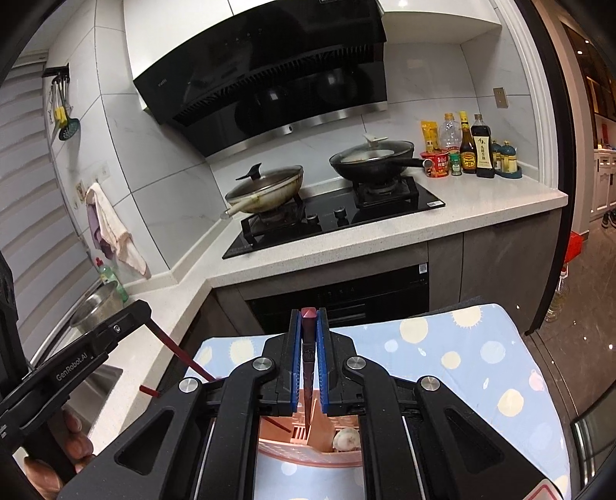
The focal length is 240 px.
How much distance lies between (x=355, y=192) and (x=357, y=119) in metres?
0.37

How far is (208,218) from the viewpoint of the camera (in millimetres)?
1026

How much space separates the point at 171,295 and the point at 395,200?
81.3 cm

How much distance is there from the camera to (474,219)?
1.785 ft

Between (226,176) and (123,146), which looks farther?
(226,176)

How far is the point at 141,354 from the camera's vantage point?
1.492 feet

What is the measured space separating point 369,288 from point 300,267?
22.1cm

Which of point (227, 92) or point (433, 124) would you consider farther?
point (433, 124)

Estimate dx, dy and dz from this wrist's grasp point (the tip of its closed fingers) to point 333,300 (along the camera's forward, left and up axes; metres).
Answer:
(0.610, -0.074, -0.095)

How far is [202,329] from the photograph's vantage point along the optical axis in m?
0.64

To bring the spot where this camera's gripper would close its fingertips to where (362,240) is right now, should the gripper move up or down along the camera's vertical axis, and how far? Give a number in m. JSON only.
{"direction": "up", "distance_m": 0.083}

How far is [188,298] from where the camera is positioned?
63.6 centimetres

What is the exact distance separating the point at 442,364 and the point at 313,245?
1.525ft

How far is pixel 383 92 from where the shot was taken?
78.5 cm

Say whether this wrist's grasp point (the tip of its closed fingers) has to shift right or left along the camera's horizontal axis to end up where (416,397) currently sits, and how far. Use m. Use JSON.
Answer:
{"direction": "right", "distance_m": 0.033}

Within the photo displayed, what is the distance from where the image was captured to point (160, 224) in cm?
71.7

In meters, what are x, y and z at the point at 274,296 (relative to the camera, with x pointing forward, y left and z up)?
(0.748, 0.110, -0.120)

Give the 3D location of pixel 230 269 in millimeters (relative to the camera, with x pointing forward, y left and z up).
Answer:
(717, 245, -33)

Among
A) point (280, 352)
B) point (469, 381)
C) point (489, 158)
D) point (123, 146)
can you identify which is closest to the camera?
point (280, 352)

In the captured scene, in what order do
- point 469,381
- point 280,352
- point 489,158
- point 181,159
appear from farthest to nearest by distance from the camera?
1. point 181,159
2. point 489,158
3. point 469,381
4. point 280,352

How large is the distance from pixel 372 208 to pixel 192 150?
86.8 centimetres

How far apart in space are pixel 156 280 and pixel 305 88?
0.93 metres

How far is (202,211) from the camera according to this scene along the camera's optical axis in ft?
3.25

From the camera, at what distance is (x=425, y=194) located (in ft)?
2.40

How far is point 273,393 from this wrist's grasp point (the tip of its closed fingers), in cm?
6.4

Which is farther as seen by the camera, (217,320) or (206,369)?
(217,320)

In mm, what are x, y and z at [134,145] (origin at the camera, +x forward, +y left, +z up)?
(601, 612, 395)
